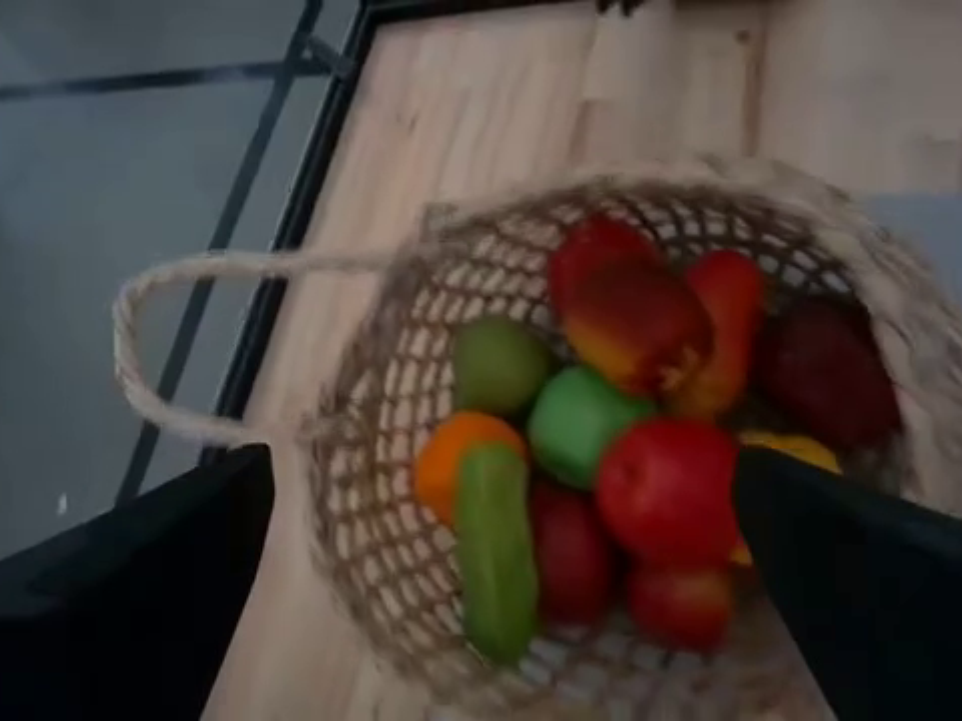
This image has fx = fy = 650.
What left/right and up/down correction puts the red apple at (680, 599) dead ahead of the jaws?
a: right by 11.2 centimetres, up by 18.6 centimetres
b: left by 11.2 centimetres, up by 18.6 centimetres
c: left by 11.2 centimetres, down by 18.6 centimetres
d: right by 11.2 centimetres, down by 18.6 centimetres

d: right by 11.2 centimetres, down by 18.6 centimetres

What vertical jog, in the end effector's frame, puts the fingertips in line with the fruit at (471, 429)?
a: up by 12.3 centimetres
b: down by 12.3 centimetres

b: down by 12.3 centimetres

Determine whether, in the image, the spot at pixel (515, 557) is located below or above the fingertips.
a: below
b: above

a: below

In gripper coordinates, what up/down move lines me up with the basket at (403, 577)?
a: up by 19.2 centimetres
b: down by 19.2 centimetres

b: down by 19.2 centimetres

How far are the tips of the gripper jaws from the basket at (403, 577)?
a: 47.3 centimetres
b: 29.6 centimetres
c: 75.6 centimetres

b: 29.6 centimetres

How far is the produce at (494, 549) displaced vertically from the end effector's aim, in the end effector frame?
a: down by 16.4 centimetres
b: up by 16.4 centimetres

a: down by 16.4 centimetres

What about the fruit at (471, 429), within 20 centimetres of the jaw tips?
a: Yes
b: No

b: No

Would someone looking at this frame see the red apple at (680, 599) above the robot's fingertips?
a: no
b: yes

a: no

